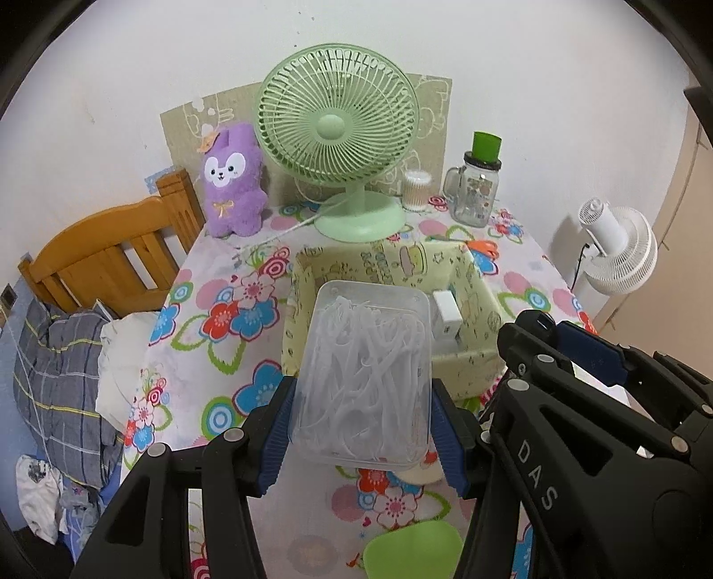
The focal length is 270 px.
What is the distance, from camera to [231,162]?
0.41m

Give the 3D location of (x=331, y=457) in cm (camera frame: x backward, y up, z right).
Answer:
(-10.2, -6.1, -1.2)

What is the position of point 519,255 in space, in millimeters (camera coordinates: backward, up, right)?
(-441, 104, 296)

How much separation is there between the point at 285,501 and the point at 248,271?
0.35 m

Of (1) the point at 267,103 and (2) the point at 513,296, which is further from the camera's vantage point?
(2) the point at 513,296

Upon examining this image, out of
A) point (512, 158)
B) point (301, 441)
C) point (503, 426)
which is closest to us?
point (503, 426)

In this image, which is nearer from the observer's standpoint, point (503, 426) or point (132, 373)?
point (503, 426)

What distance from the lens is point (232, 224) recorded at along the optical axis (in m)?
0.47

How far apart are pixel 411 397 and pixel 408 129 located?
0.33m

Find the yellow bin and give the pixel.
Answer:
[473,352]

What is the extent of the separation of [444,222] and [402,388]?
1.539ft

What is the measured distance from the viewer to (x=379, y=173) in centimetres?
36.0

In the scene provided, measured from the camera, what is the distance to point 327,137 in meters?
0.28

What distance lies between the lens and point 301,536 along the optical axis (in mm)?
190

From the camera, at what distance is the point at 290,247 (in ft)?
1.51

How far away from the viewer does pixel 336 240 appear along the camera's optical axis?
46.8cm

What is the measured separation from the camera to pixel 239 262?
0.44m

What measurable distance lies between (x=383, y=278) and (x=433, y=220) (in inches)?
10.20
